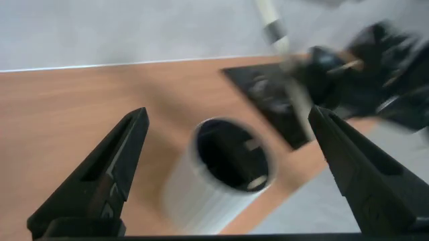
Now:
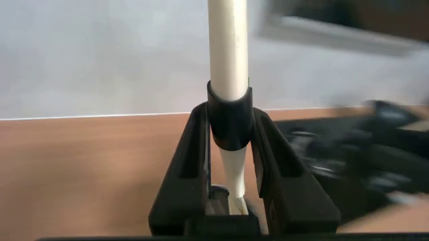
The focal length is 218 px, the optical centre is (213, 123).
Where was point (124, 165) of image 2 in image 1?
[102, 121]
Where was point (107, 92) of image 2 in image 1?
[58, 44]
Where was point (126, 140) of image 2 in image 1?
[95, 97]
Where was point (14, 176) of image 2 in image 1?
out of view
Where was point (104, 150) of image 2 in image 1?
[74, 109]
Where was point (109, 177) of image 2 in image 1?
[92, 135]
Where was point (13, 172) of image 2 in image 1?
out of view
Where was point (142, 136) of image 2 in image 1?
[111, 90]
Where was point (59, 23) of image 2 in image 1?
out of view
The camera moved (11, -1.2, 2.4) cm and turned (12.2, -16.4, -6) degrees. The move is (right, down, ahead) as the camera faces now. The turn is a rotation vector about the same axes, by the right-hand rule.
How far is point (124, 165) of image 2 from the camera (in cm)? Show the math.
Match in image 1: (102, 121)
Lens distortion: small
Corrected for the turn = (102, 121) rotated by (-12.2, 16.4, 6) degrees = (170, 159)
Disparity in x = 170 - 124 = 46 px
Pixels from centre = 170 - 213 = -43 px
Depth = (focal length * move right - pixels from centre * move ahead) / disparity = (218 * 11 - (-43) * 2.4) / 46 = (2398 - (-103.2)) / 46 = 2501.2 / 46 = 54.4 cm
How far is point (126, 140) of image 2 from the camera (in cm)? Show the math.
Match in image 1: (95, 97)
Lens distortion: small
Corrected for the turn = (95, 97) rotated by (-12.2, 16.4, 6) degrees = (168, 136)
Disparity in x = 168 - 126 = 42 px
Pixels from centre = 168 - 213 = -45 px
Depth = (focal length * move right - pixels from centre * move ahead) / disparity = (218 * 11 - (-45) * 2.4) / 42 = (2398 - (-108)) / 42 = 2506 / 42 = 59.7 cm
